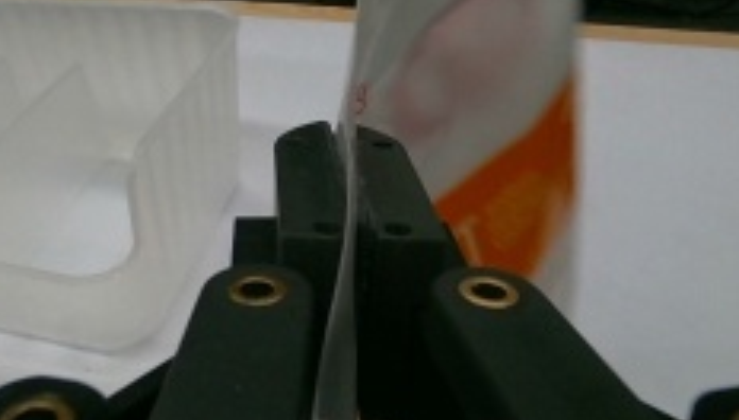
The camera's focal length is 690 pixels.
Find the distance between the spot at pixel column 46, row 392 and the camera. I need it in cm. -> 5.8cm.
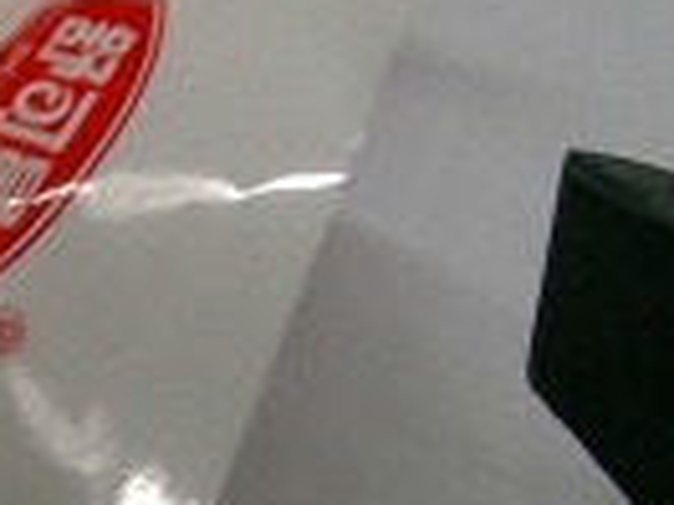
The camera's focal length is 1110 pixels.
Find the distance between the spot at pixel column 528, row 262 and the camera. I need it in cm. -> 16.9cm.
